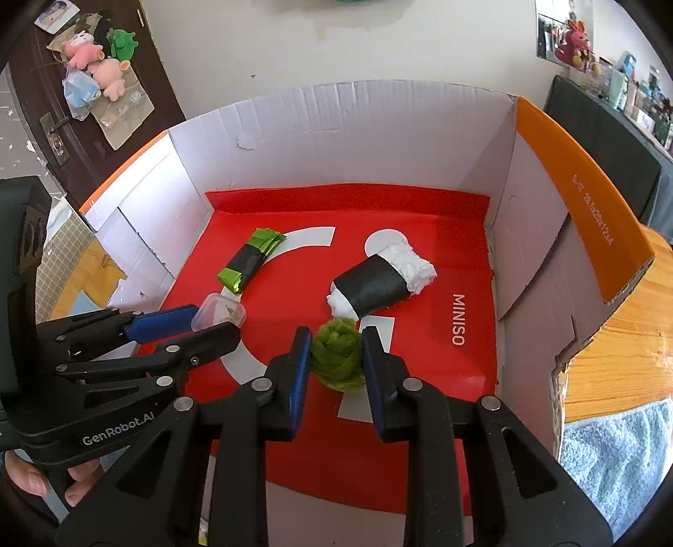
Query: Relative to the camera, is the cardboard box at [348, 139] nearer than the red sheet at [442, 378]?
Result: no
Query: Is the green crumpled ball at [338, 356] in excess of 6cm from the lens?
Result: yes
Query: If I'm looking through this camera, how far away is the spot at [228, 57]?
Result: Looks like 82.9cm.
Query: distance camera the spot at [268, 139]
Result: Depth: 17.8cm.
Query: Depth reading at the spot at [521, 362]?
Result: It's about 10.1cm away.
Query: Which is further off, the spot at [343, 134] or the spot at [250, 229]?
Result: The spot at [250, 229] is the farther one.
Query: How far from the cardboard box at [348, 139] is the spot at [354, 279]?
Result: That's roughly 9.6cm.
